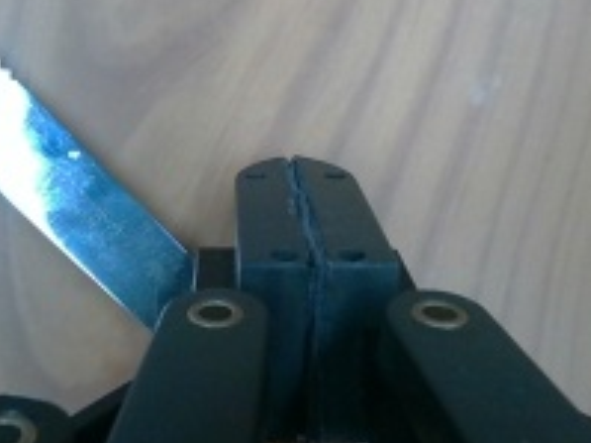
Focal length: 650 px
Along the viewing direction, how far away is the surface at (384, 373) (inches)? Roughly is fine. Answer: 3 inches
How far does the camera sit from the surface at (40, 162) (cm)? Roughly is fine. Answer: 11 centimetres
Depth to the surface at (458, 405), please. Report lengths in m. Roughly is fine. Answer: 0.06 metres
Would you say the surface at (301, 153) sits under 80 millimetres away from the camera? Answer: Nope
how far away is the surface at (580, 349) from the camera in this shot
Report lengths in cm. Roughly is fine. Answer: 12 centimetres
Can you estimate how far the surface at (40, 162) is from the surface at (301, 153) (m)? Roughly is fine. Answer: 0.04 metres
